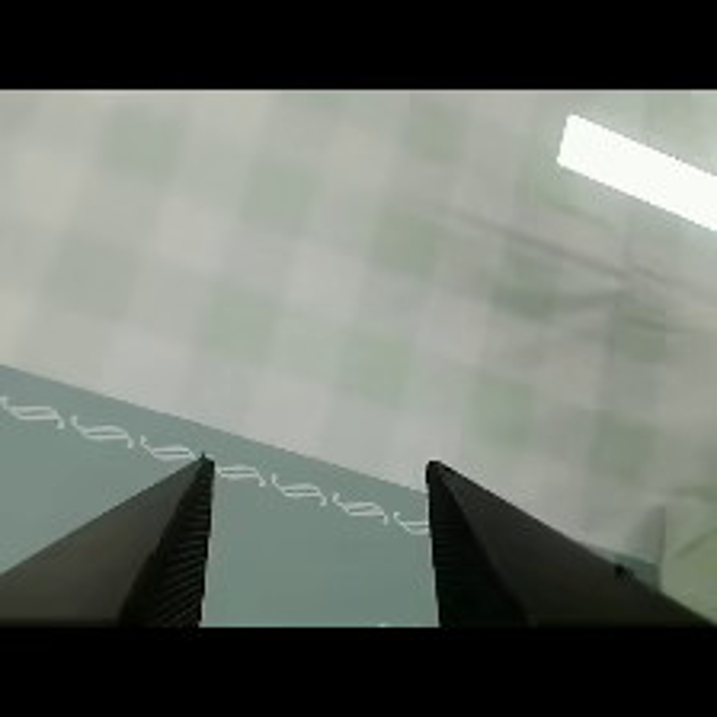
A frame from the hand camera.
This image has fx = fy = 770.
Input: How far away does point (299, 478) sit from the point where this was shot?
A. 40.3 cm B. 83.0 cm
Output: A
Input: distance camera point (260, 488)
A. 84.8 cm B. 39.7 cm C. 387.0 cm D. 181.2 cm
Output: B
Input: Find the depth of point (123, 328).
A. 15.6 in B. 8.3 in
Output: A
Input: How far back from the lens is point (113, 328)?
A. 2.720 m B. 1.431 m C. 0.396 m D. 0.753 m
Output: C
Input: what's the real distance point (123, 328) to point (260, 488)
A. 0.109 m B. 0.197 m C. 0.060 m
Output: A
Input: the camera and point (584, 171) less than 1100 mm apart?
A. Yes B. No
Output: A
